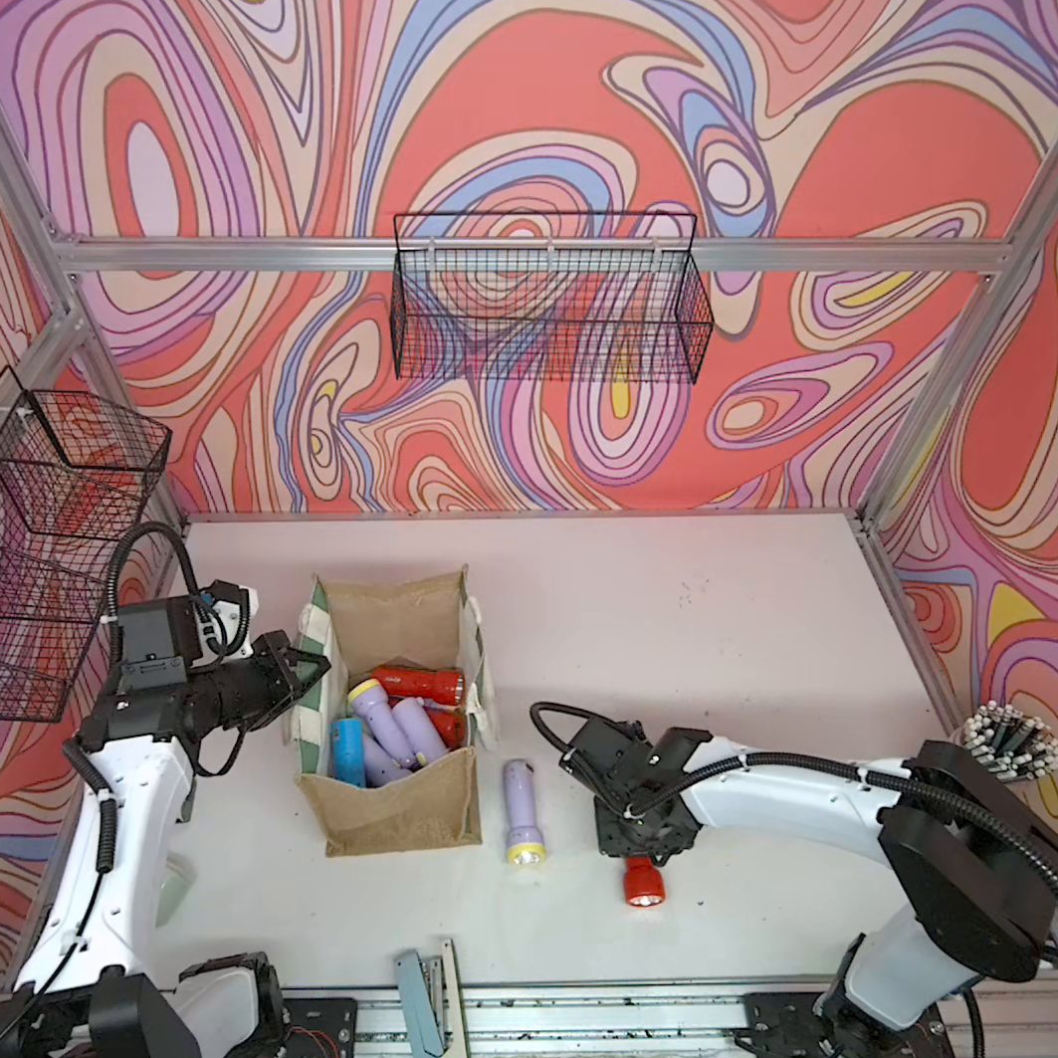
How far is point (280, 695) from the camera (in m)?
0.69
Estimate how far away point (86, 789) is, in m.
0.51
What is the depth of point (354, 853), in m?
0.86
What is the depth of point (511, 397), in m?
1.10
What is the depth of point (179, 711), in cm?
56.1
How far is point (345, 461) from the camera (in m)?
1.18
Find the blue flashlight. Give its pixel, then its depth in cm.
(347, 745), 85.6 cm
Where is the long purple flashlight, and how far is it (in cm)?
(407, 723), 88.6 cm
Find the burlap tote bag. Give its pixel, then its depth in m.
(390, 739), 0.897 m
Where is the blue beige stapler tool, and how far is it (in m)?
(432, 984), 0.762 m
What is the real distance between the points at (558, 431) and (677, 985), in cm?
77.0
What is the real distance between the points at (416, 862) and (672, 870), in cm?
30.3
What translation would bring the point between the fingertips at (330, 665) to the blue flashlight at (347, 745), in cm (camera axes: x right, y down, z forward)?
0.6, 10.1, 6.1
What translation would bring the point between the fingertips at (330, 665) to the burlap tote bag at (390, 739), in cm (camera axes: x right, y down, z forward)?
5.1, 10.1, 10.2
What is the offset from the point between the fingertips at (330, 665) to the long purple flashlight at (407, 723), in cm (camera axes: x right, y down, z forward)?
7.3, 8.0, 9.2
